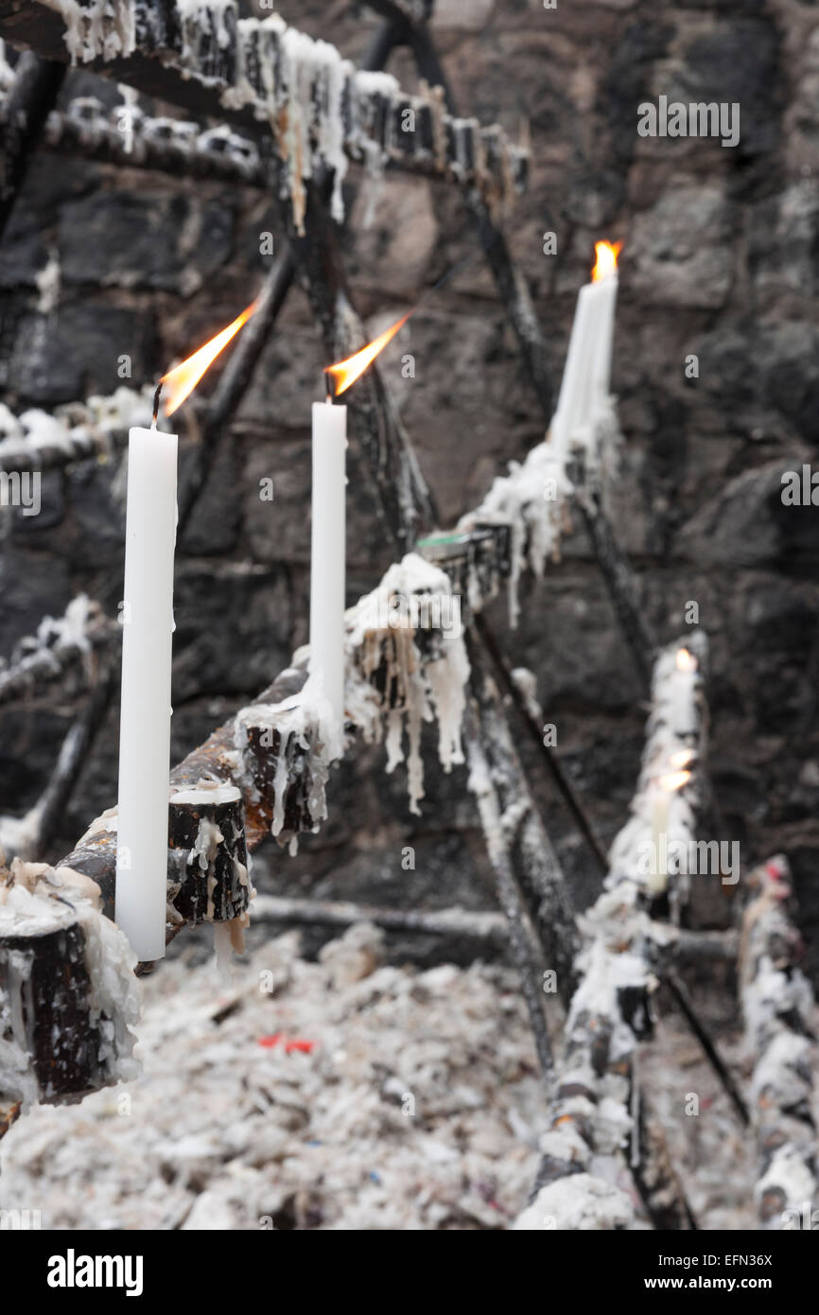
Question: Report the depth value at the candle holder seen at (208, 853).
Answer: 68.8 cm

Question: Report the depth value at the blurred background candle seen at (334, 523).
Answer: 80.5 cm

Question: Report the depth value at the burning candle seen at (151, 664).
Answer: 63.6 cm

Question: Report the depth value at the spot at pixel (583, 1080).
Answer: 101.5 cm

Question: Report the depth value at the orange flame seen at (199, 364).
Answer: 67.9 cm

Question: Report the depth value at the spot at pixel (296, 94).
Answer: 110.7 cm

